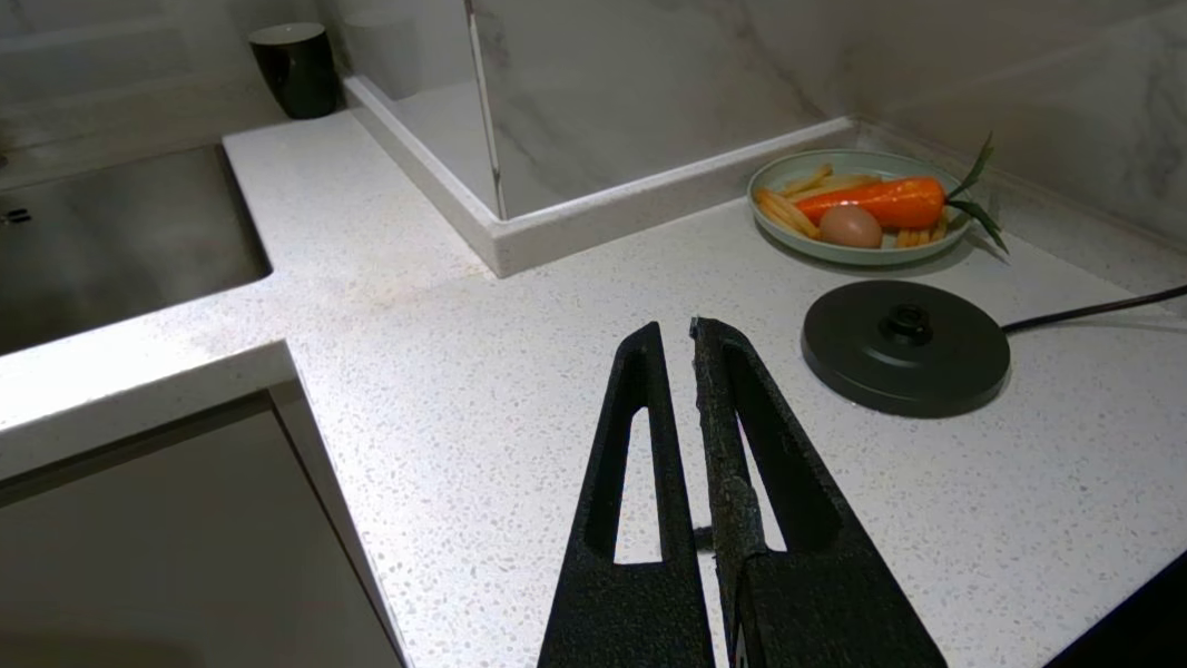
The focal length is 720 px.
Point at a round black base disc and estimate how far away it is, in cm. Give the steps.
Location: (904, 345)
Edge pixels: (803, 331), (1009, 366)
Size in pixels = sqrt((1009 - 803)**2 + (366 - 331)**2) = 209 px
Actual size ~ 13.1 cm
Depth = focal length * actual size / size in pixels = 720 * 13.1 / 209 = 45.1 cm
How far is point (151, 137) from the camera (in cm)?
83.6
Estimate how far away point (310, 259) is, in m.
0.617
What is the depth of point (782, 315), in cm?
53.1
